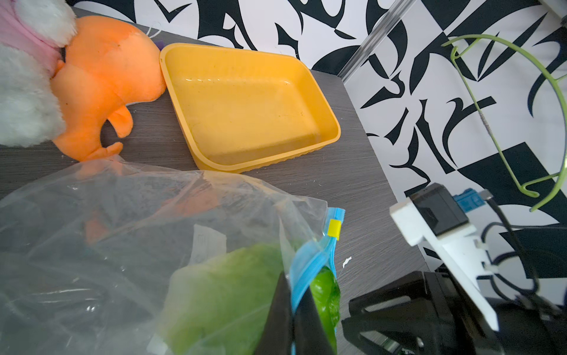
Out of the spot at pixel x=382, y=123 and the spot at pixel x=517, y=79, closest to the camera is the spot at pixel x=517, y=79.
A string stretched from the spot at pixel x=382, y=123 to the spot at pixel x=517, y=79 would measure 315 mm.
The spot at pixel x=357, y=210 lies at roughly 506 mm from the camera.
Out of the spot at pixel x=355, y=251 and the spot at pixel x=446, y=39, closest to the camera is the spot at pixel x=355, y=251.
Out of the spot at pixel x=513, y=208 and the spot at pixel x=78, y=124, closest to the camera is the spot at pixel x=78, y=124.
